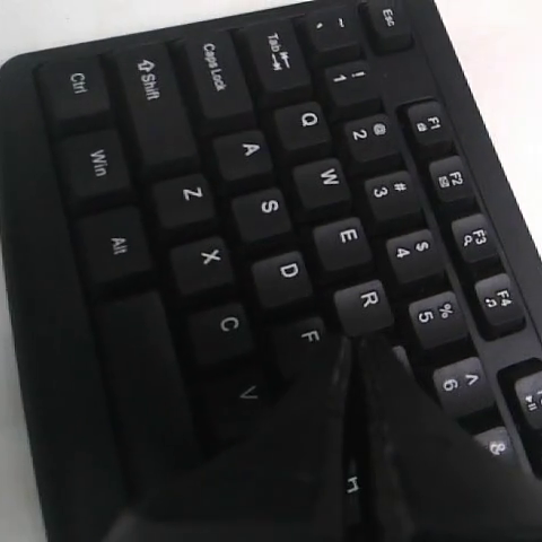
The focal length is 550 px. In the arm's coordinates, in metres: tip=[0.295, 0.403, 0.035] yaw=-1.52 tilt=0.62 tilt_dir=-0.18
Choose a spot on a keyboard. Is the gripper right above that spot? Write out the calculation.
Keyboard: pixel (228, 191)
Going straight down, the gripper lands at: (334, 401)
Gap right in the picture ≈ -0.030 m
Gap up in the picture ≈ 0.056 m
Picture right, in the arm's axes = (cos(yaw), sin(yaw)) = (cos(-1.52), sin(-1.52)) = (0.051, -0.999)
Picture up, in the arm's axes = (-sin(yaw), cos(yaw)) = (0.999, 0.051)
Move = gap right × picture right + gap up × picture up = -0.030 × (0.051, -0.999) + 0.056 × (0.999, 0.051) = (0.054, 0.033) m
Target = tip + move = (0.295, 0.403) + (0.054, 0.033) = (0.349, 0.436) m
Distance to move = √(0.054² + 0.033²) = 0.063 m
Lined up (within 0.02 m)? 0.063 ≥ 0.02, so no
